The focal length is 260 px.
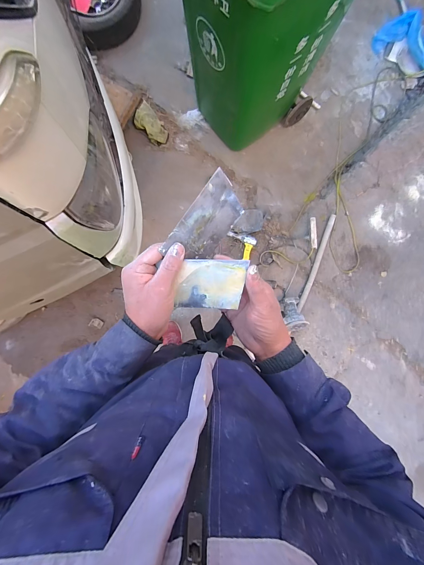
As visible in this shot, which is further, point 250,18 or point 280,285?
point 280,285

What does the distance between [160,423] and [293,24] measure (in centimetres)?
119.0

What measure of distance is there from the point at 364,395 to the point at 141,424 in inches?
64.30

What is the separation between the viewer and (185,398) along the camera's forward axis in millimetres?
284

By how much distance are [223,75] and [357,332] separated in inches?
57.31

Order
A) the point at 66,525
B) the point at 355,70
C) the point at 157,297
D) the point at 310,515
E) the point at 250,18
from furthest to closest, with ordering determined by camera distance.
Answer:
the point at 355,70 → the point at 250,18 → the point at 157,297 → the point at 310,515 → the point at 66,525

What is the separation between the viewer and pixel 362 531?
20.0 centimetres

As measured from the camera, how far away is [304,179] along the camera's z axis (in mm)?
1577

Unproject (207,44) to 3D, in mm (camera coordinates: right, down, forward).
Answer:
(-19, -950, 1031)

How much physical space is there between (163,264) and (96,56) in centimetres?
190.7

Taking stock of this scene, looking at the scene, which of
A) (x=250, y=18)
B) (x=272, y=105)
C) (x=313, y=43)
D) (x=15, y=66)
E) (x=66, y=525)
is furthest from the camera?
(x=272, y=105)

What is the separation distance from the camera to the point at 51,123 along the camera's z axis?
1.564 ft

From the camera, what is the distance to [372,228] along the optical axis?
1473 millimetres

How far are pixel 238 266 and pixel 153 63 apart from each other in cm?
190.9

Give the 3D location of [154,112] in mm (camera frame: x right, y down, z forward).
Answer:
(-353, -1038, 1571)

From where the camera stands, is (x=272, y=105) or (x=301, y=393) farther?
(x=272, y=105)

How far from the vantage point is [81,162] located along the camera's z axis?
0.597 metres

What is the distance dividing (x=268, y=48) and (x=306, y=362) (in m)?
1.058

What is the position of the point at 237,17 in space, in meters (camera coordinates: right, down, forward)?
(0.079, -0.819, 0.798)

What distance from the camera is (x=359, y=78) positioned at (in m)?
1.650

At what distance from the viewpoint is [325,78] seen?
1.613 metres

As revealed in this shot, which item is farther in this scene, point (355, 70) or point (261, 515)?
point (355, 70)

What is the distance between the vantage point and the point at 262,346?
1.294ft
